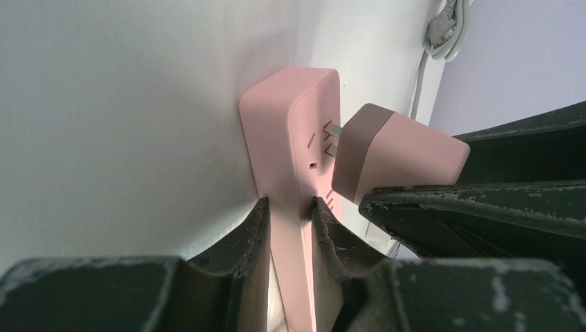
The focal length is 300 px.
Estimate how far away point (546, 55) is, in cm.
54.9
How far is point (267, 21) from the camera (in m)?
0.123
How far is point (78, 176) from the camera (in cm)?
7.8
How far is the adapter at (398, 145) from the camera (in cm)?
11.6
